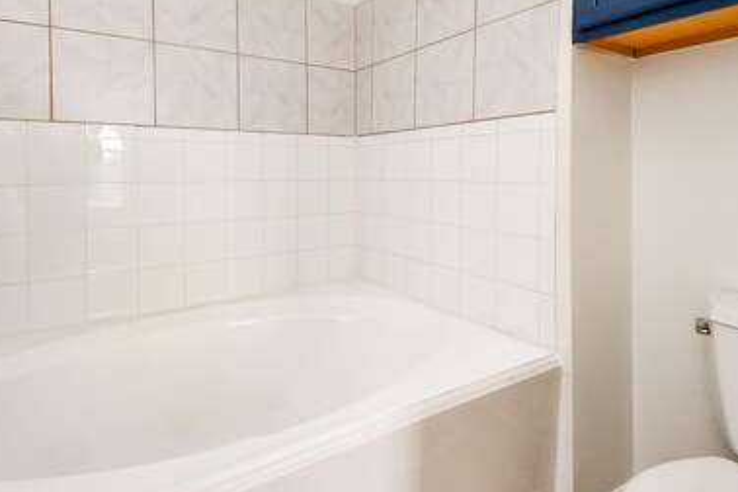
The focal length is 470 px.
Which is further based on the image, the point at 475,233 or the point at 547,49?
the point at 475,233

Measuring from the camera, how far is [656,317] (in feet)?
4.69

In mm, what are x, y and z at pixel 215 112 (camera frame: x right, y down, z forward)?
(-580, -512, 1711)

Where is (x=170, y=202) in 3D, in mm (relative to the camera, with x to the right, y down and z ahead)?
(-716, -165, 1659)

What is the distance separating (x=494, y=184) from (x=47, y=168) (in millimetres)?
1419

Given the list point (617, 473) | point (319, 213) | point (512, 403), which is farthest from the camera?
point (319, 213)

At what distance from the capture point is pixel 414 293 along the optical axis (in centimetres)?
184

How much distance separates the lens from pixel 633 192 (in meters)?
1.43

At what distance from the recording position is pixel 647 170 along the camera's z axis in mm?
1392

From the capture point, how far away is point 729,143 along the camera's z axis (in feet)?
4.00

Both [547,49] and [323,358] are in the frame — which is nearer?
[547,49]

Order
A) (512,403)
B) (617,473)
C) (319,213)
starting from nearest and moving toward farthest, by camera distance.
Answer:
1. (512,403)
2. (617,473)
3. (319,213)

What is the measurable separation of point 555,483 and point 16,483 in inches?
50.9

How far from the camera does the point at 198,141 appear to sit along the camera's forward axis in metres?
1.69

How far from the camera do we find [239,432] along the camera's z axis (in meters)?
1.56

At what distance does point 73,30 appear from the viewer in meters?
1.43

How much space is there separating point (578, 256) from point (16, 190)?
1686mm

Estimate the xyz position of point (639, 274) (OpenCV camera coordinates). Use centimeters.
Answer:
(83, 8, 145)

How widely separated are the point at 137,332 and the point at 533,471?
1.23 meters

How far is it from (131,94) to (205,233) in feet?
1.80

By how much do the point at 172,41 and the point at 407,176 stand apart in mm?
993

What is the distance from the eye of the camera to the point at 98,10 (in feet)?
4.80

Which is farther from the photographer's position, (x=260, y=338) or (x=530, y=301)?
(x=260, y=338)
